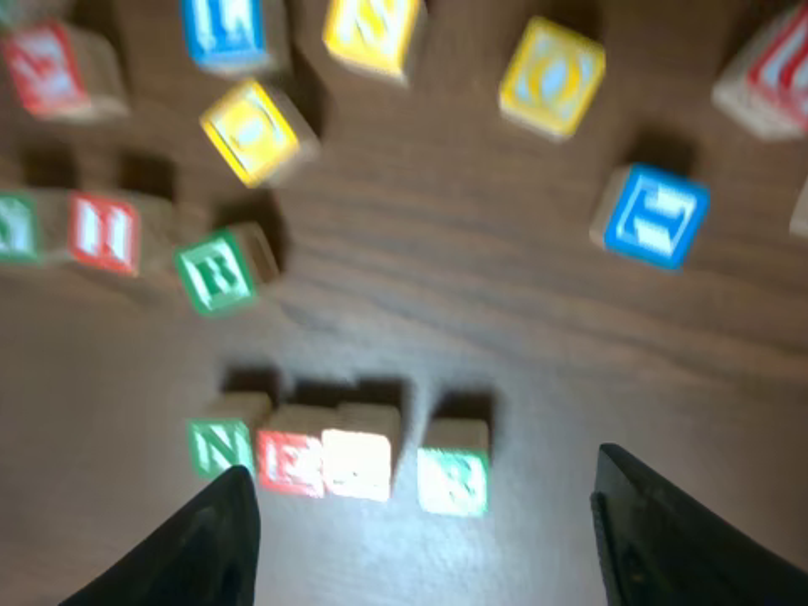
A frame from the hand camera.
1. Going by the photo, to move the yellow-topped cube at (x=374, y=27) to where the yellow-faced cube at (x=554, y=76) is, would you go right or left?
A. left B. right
B
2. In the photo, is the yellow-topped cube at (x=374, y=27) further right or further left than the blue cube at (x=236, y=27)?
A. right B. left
A
